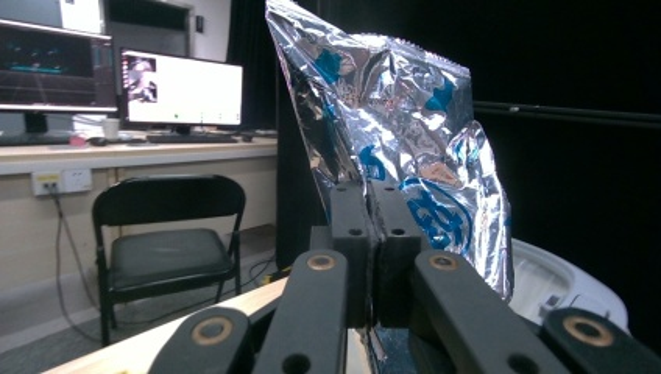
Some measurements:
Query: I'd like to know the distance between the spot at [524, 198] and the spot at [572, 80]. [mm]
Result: 418 millimeters
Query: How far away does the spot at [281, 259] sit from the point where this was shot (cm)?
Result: 187.2 centimeters
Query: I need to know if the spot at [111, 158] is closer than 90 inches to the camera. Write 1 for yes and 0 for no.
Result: 1
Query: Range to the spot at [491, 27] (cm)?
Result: 123.9 centimeters
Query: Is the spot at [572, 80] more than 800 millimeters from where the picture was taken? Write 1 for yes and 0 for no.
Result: 1
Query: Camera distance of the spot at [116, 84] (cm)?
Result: 161.1 centimeters
